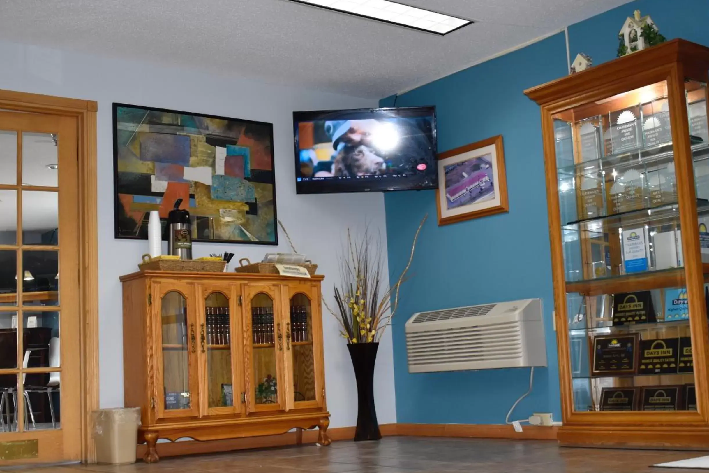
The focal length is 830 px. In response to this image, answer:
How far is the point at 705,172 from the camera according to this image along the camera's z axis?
172 inches

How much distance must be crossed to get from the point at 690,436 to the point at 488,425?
5.38ft

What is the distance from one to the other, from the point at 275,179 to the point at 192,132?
0.71m

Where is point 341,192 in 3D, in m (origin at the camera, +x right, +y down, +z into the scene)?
(-0.09, -0.31, 5.80)

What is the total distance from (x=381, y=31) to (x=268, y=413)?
2.46 metres

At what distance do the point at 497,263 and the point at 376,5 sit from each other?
6.14ft

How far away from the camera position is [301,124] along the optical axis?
5825 millimetres

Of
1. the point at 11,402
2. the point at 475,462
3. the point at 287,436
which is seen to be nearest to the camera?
the point at 475,462

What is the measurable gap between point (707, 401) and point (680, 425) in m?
0.18

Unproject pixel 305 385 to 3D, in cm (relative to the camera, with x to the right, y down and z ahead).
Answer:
(-32, 96, 535)

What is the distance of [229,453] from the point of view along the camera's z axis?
200 inches

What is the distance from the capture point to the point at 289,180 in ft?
19.7

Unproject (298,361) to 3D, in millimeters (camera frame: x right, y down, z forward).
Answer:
(-363, 813, 5377)

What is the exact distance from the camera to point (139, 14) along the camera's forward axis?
183 inches

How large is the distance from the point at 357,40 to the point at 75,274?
228 cm

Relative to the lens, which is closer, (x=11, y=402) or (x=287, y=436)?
(x=11, y=402)

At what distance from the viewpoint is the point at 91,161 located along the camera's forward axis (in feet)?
16.7

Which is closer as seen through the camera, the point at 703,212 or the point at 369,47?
the point at 703,212

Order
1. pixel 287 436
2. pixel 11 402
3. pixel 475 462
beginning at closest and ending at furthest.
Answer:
pixel 475 462
pixel 11 402
pixel 287 436

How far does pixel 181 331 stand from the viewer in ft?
16.0

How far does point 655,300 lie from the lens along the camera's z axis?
436 cm

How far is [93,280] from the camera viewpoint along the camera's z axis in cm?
499

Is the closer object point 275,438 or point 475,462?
point 475,462
